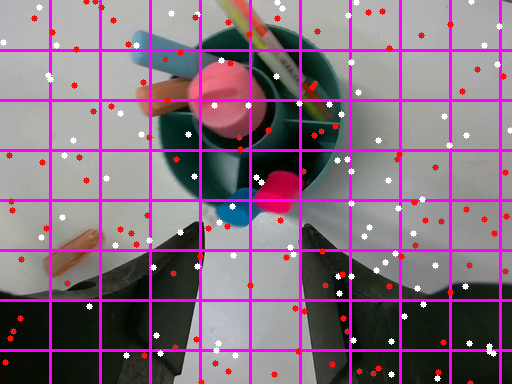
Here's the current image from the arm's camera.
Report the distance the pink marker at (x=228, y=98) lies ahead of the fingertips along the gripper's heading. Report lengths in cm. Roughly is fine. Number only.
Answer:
7
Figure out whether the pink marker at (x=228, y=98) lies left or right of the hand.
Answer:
left
